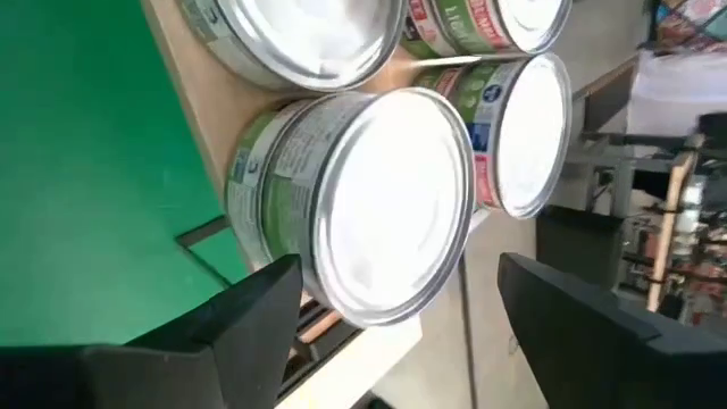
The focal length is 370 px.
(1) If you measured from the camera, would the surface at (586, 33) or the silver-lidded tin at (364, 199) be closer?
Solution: silver-lidded tin at (364, 199)
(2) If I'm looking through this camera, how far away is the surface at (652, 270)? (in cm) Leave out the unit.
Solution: 316.0
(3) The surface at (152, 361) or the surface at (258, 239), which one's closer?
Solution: surface at (152, 361)
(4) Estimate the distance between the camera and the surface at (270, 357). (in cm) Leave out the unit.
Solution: 8.1
